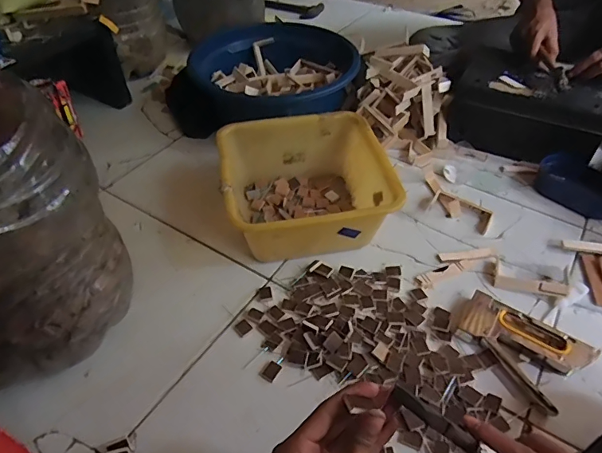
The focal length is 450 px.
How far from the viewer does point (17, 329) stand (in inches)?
19.13

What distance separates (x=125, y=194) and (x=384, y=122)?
0.53 meters

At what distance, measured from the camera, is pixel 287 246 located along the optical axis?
69.0 cm

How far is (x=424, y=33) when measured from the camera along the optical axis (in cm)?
107.2

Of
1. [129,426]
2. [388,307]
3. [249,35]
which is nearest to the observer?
[129,426]

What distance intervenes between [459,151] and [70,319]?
29.68 inches

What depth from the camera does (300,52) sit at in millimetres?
1033

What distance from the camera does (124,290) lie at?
59.5cm

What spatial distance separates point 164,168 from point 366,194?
16.26 inches

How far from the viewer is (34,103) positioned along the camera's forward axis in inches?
17.78

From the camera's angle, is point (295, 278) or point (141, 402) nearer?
point (141, 402)

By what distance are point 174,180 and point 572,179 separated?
752mm

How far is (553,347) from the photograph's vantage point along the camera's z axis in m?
0.61

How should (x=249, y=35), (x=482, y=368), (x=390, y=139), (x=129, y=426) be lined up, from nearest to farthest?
(x=129, y=426) < (x=482, y=368) < (x=390, y=139) < (x=249, y=35)

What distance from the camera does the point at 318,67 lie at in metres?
0.97

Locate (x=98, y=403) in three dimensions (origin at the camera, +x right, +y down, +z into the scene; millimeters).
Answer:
(-255, 222, 564)

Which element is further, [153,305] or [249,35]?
[249,35]

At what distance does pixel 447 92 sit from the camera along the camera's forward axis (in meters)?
0.90

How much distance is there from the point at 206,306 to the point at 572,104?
2.432ft

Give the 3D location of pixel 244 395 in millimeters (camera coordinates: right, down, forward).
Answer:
(-73, 219, 580)

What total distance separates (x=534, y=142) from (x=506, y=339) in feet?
1.45

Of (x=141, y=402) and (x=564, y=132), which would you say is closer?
(x=141, y=402)

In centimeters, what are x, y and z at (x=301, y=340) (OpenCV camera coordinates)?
(0.1, 15.5, 60.8)
